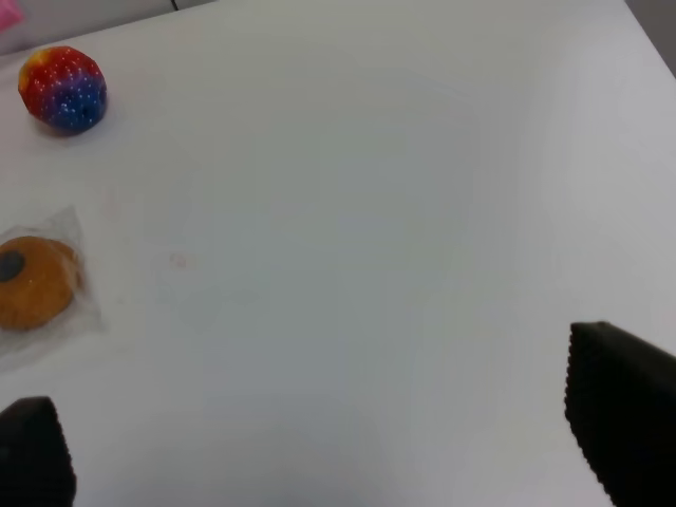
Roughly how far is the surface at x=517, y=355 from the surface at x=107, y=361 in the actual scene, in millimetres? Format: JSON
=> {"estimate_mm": 268}
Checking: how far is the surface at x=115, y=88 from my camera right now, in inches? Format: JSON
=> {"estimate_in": 24.6}
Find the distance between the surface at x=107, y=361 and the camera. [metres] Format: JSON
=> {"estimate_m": 0.431}
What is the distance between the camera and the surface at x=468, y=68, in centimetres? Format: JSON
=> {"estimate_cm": 59.4}
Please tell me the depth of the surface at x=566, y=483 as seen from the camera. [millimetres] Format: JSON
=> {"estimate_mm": 354}
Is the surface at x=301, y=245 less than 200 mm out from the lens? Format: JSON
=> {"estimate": false}
